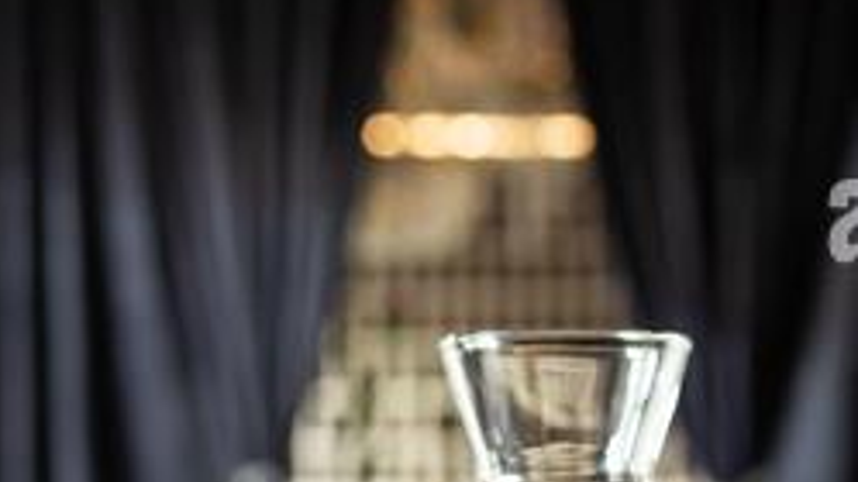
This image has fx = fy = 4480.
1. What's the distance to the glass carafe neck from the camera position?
The photo places the glass carafe neck at a depth of 1084 mm.
